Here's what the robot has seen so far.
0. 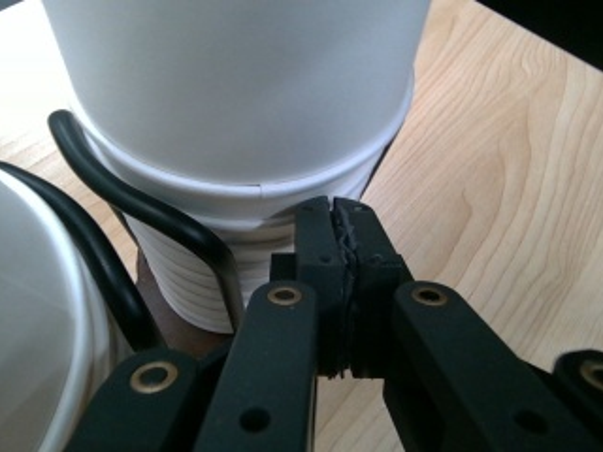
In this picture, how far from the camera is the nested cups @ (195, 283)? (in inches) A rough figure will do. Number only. 5
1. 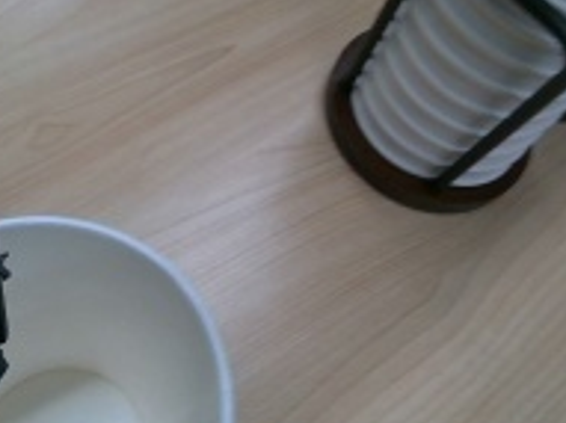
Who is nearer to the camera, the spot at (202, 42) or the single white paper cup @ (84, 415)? single white paper cup @ (84, 415)
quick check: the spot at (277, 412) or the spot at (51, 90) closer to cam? spot at (277, 412)
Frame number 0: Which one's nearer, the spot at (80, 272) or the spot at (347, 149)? spot at (80, 272)
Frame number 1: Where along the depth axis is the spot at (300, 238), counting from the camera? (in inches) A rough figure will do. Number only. 11
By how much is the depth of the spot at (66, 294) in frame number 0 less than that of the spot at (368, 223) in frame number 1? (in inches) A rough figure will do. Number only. 9
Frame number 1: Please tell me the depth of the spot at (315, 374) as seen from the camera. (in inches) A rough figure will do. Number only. 10
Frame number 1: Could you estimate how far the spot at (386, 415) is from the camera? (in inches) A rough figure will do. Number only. 10
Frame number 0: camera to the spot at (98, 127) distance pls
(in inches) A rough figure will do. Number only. 4
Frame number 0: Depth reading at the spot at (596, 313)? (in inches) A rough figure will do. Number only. 10
